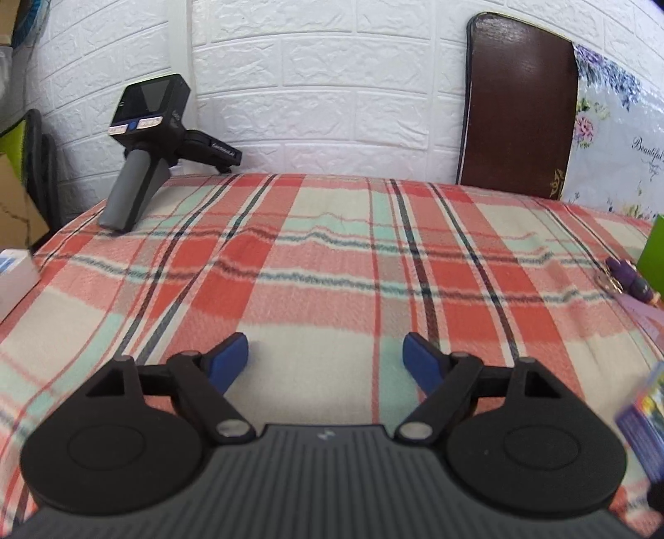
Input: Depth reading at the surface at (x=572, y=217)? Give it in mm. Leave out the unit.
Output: 303
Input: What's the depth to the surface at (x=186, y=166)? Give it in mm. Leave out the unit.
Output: 406
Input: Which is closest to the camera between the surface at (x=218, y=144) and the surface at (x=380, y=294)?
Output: surface at (x=380, y=294)
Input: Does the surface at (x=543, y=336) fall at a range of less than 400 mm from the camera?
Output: Yes
